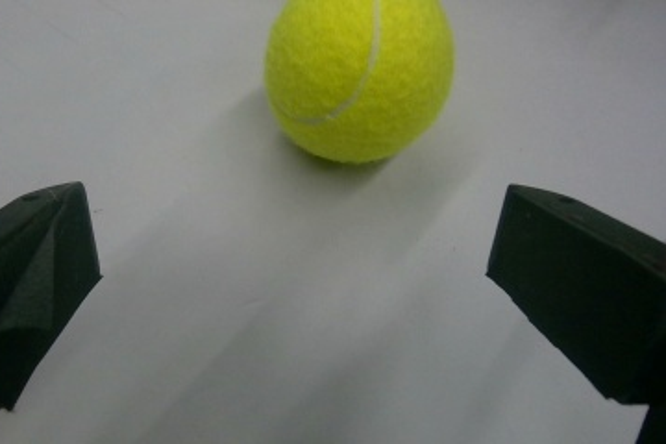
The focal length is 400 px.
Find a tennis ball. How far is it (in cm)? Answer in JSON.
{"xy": [357, 60], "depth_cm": 11.6}
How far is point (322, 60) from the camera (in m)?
0.118
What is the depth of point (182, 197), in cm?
16.0
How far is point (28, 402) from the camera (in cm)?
12.2
